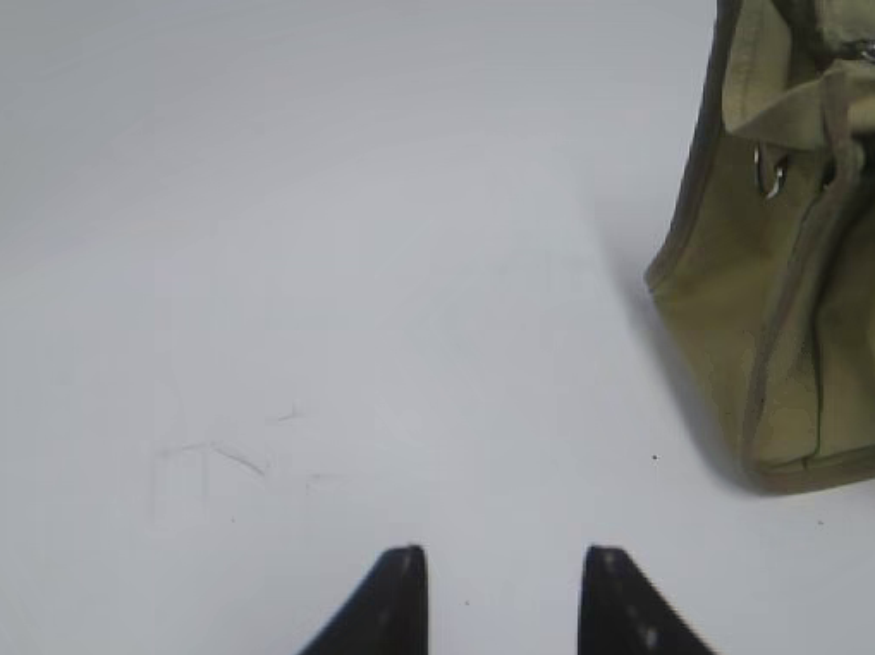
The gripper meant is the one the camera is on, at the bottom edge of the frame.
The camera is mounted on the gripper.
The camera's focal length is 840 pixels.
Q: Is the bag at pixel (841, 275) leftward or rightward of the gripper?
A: Right
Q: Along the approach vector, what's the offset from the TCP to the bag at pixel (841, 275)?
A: 9.7 inches
